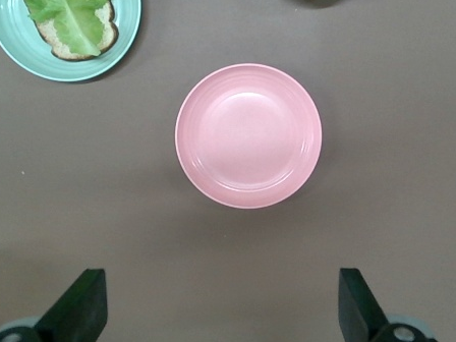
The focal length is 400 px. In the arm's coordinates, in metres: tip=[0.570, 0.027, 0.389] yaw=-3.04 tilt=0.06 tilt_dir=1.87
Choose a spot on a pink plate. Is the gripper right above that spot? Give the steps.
Pink plate: pixel (248, 129)
Where the gripper would land: (238, 131)
Error right in the picture ~ 0.015 m
Error up in the picture ~ 0.001 m
Picture right, in the arm's axes = (cos(yaw), sin(yaw)) = (cos(-3.04), sin(-3.04)) = (-0.995, -0.101)
Picture up, in the arm's axes = (-sin(yaw), cos(yaw)) = (0.101, -0.995)
Move = error right * picture right + error up * picture up = 0.015 * (-0.995, -0.101) + 0.001 * (0.101, -0.995) = (-0.015, -0.003) m
Target = tip + move = (0.570, 0.027) + (-0.015, -0.003) = (0.555, 0.024) m
Distance to move = sqrt((-0.015)**2 + (-0.003)**2) = 0.015 m
Lined up (within 0.02 m)? 0.015 < 0.02, so yes
